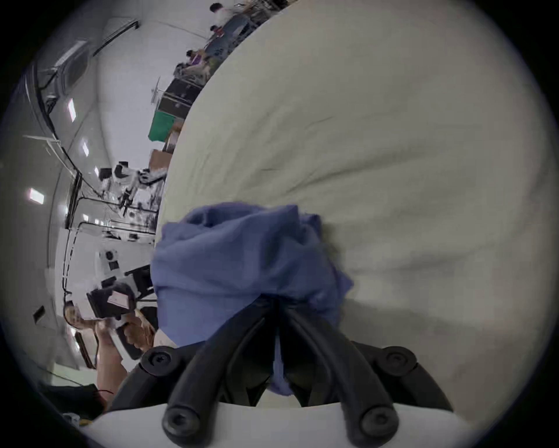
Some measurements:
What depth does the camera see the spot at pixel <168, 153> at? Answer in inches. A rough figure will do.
213 inches
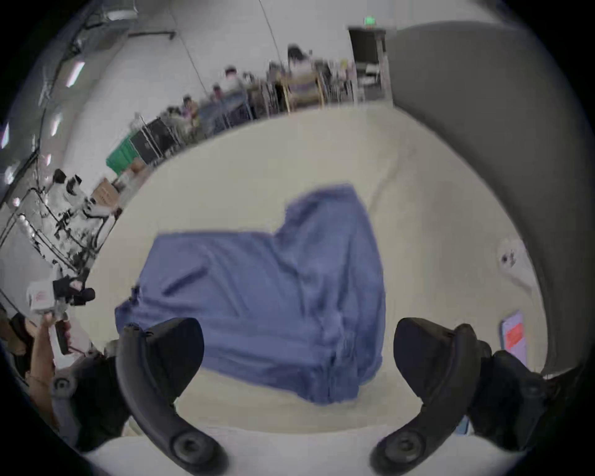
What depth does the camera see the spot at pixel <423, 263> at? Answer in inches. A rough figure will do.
10 inches
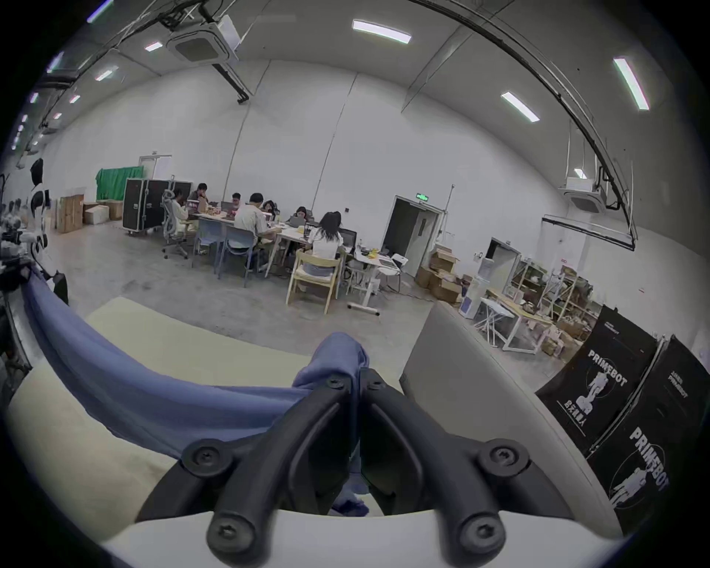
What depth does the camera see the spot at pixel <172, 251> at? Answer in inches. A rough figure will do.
114 inches
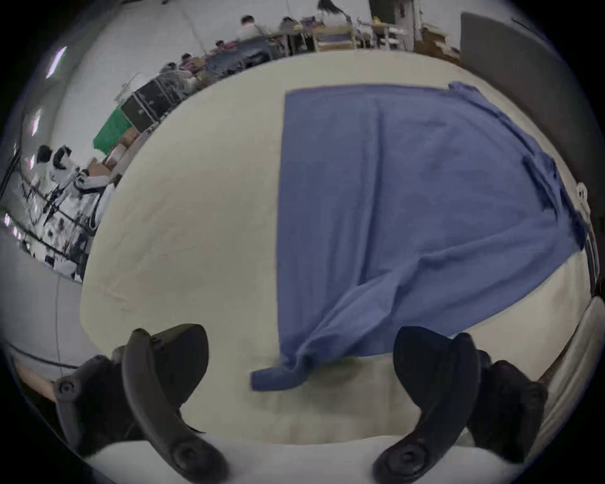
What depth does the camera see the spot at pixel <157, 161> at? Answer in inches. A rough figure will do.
16 inches
